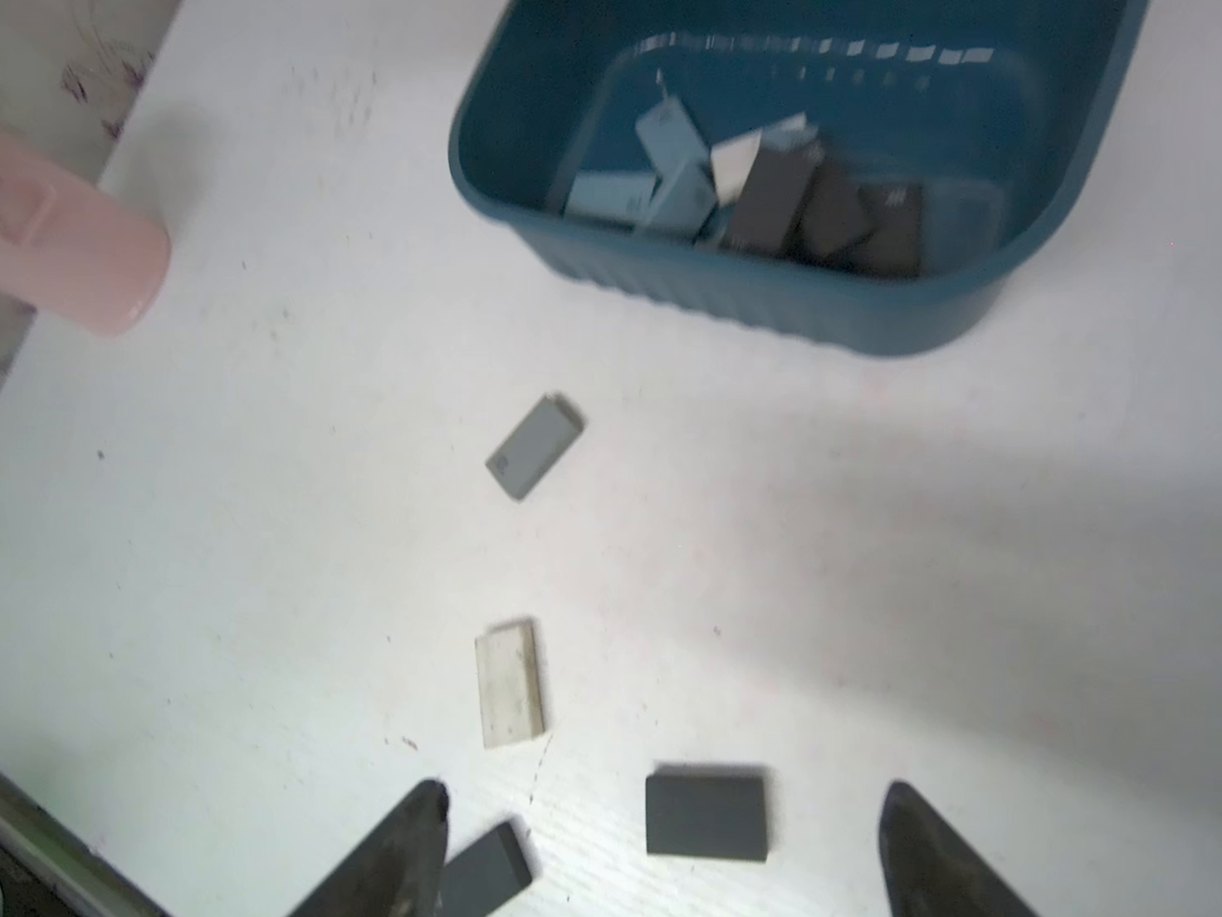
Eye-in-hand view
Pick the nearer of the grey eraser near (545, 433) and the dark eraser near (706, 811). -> dark eraser
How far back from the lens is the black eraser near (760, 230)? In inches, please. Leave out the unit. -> 8.7
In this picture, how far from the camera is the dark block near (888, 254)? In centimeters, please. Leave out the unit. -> 22.6
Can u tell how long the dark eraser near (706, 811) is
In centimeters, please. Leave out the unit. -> 4.5
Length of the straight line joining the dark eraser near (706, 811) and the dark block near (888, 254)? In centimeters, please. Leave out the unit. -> 21.4
